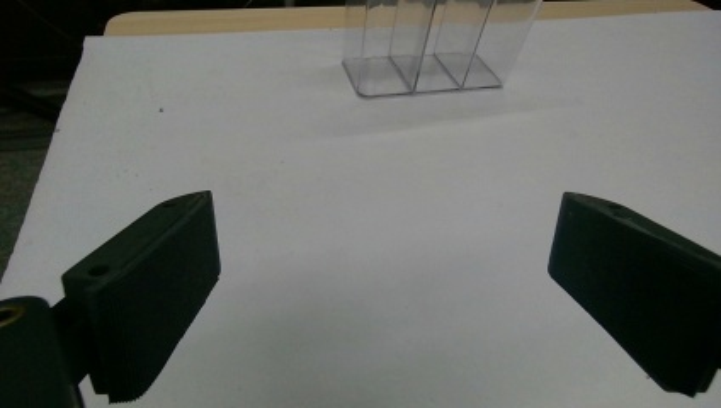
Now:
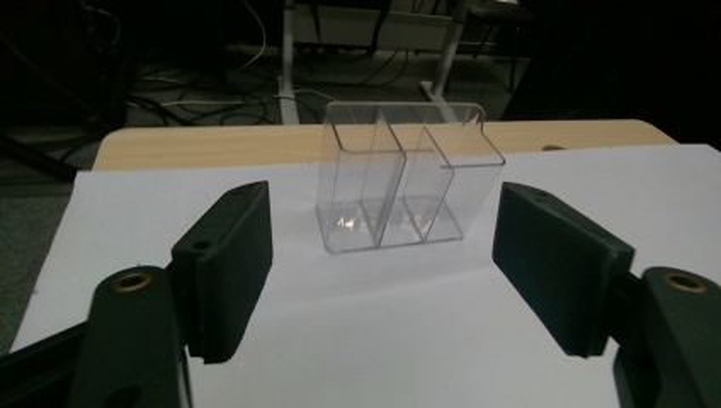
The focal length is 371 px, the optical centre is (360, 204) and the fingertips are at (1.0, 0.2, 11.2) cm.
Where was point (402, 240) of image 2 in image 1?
[438, 87]
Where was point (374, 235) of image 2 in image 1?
[408, 82]
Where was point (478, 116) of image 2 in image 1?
out of view
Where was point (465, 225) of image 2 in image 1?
[502, 77]
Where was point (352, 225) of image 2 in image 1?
[384, 74]
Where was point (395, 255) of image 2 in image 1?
[431, 100]
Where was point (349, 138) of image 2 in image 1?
out of view
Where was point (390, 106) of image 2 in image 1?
out of view
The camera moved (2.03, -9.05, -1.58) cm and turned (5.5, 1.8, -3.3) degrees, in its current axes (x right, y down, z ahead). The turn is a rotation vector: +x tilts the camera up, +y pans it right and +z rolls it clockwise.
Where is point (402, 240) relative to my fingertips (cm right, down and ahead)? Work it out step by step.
Same point in image 1: (438, 87)
Lens distortion: small
With the camera's turn undone = (438, 87) rotated by (-5.5, -1.8, 3.3) degrees = (430, 130)
Parallax in y = 130 - 240 = -110 px
Pixels from centre = 130 - 204 = -74 px
Depth = (focal length * move down - pixels from centre * move ahead) / parallax = (371 * (-9.05) - (-74) * (-1.58)) / (-110) = (-3357.55 - 116.92) / (-110) = -3474.47 / (-110) = 31.6 cm
Right of the camera = (x - centre x) * depth / focal length = (402 - 360) * 31.6 / 371 = 3.6 cm
Down from the camera = (y - centre y) * depth / focal length = (240 - 204) * 31.6 / 371 = 3.1 cm
From the fingertips = (right, down, depth) - fingertips = (3.6, 3.1, 31.6) - (1.0, 0.2, 11.2) = (2.6, 2.9, 20.4) cm
Would closing now pinch that exact spot? no
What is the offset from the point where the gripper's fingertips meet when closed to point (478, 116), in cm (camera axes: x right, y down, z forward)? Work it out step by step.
Same point in image 1: out of view, so can't triangulate
Estimated depth ~ 30.0 cm
Right of the camera = (x - centre x) * depth / focal length = (478 - 360) * 30.0 / 371 = 9.5 cm
Down from the camera = (y - centre y) * depth / focal length = (116 - 204) * 30.0 / 371 = -7.1 cm
From the fingertips = (right, down, depth) - fingertips = (9.5, -7.1, 30.0) - (1.0, 0.2, 11.2) = (8.5, -7.3, 18.8) cm
Would closing now pinch that exact spot? no
